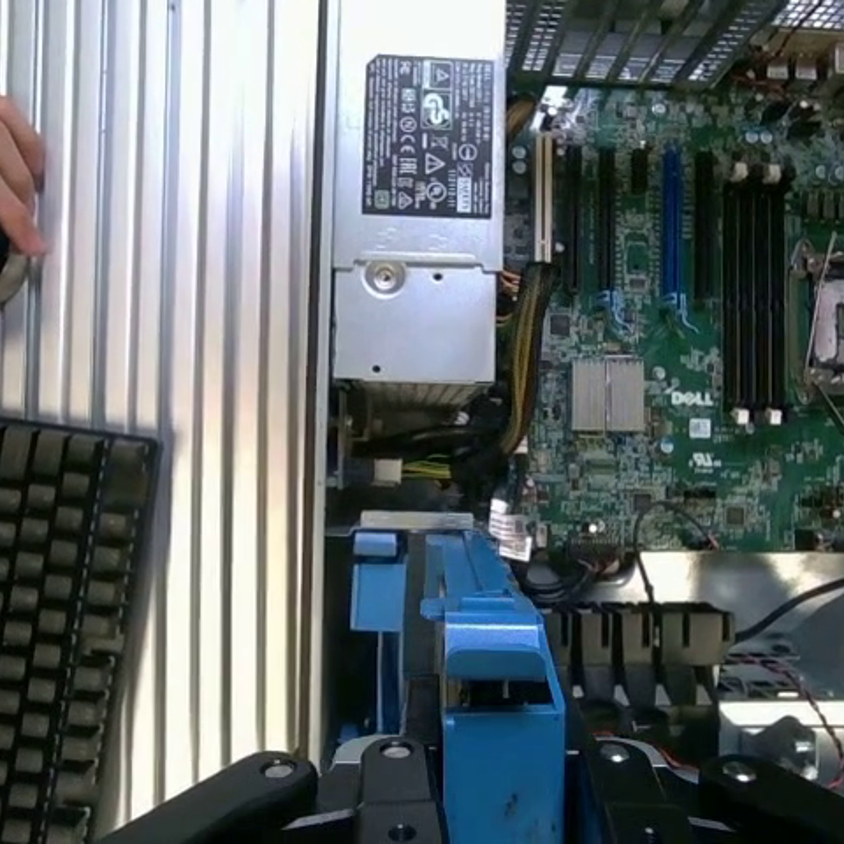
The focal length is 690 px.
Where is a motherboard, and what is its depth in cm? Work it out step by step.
Position in the image: (769, 341)
Opposite edges: (757, 551), (769, 87)
Size in pixels = √((769 - 757)² + (551 - 87)²) = 464 px
Actual size ≈ 28.5 cm
Depth = focal length × actual size / size in pixels = 690 × 28.5 / 464 = 42.4 cm
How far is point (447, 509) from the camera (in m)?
0.347
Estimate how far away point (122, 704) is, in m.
0.404
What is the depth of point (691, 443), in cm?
41.5
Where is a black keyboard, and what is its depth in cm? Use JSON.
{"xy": [25, 558], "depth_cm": 37.7}
